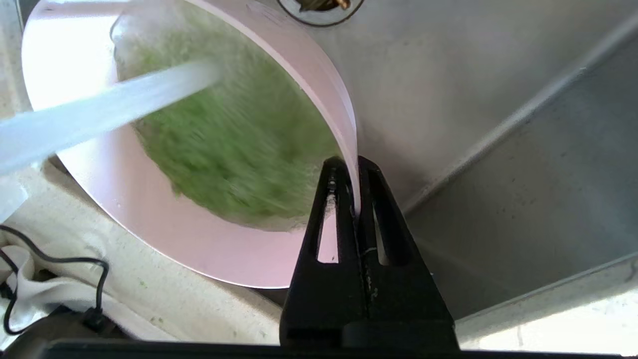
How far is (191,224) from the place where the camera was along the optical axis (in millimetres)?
186

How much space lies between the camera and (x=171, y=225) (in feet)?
0.60

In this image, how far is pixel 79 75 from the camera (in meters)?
0.15

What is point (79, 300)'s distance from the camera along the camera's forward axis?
478mm

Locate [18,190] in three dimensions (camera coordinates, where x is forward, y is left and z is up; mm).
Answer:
(416, 396, -12)

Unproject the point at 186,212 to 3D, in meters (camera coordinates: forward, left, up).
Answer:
(0.186, 0.078, -0.018)

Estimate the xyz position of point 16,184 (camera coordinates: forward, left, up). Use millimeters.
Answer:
(406, 389, -4)

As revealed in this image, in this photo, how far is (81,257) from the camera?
0.45m

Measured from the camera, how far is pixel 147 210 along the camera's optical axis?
178 millimetres

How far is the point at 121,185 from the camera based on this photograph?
0.17m

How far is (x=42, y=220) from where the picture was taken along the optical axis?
0.44 meters

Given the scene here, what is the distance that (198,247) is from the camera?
0.606 feet
